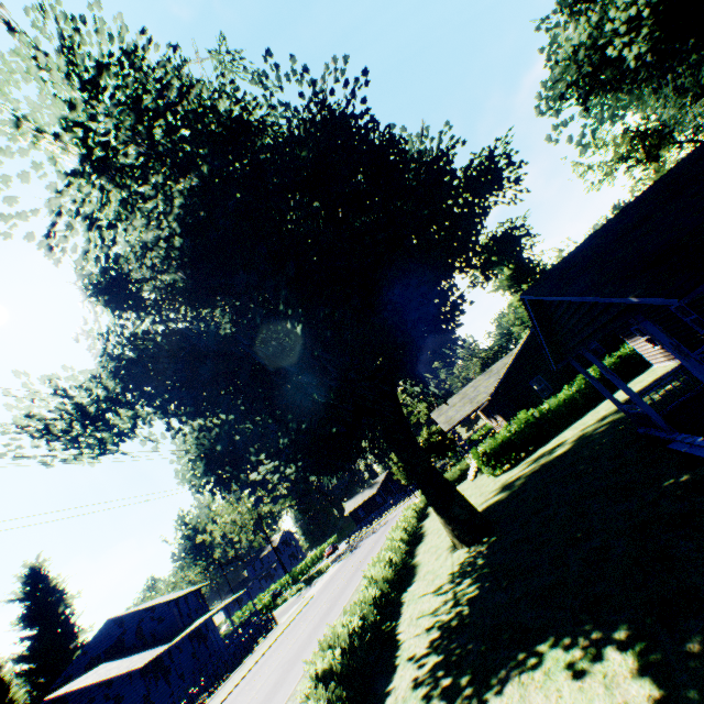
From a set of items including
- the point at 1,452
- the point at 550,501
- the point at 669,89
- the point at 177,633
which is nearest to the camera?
the point at 1,452

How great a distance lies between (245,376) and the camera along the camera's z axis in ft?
30.1

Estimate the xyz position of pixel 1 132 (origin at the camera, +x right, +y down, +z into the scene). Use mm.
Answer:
(-11259, -7053, 11312)

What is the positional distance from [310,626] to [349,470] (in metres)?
17.3

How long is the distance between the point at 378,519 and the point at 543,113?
62.2 m

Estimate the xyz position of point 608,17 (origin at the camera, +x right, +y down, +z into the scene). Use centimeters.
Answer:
(1073, -1399, 1470)

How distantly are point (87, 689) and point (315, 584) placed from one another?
22.3 meters

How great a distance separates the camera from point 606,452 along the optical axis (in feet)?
44.8

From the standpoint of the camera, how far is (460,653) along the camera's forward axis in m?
8.23

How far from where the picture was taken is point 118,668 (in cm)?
2867

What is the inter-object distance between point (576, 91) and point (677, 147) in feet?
123

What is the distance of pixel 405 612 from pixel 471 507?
5014 mm

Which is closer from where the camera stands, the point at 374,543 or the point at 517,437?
the point at 517,437

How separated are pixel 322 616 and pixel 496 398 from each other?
21.9 m

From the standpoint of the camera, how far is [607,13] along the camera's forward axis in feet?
48.2

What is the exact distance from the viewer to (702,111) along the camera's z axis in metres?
20.9

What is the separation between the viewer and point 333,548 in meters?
67.8

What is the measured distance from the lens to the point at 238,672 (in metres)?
24.9

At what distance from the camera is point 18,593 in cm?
4872

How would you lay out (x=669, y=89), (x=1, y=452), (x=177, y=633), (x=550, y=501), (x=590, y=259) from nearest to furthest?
(x=590, y=259)
(x=1, y=452)
(x=550, y=501)
(x=669, y=89)
(x=177, y=633)

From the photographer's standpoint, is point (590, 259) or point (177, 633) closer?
point (590, 259)

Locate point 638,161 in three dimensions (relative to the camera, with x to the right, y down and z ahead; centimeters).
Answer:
(3340, -2225, 4103)

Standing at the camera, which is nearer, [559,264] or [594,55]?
[559,264]
